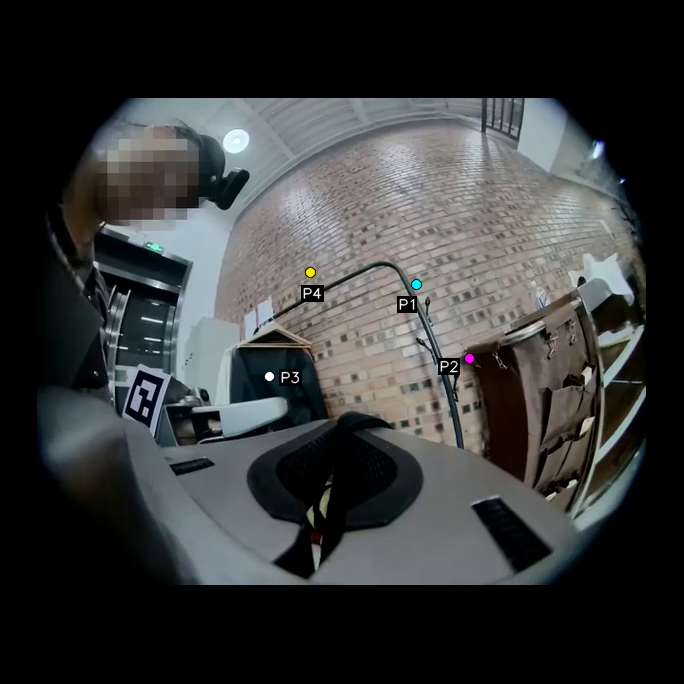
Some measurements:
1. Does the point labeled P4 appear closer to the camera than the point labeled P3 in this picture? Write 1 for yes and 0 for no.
0
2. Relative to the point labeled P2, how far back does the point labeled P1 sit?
Close to 0.149 m.
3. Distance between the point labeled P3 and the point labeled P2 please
Approximately 1.019 m.
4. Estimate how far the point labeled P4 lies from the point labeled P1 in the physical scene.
I'd say 0.770 m.
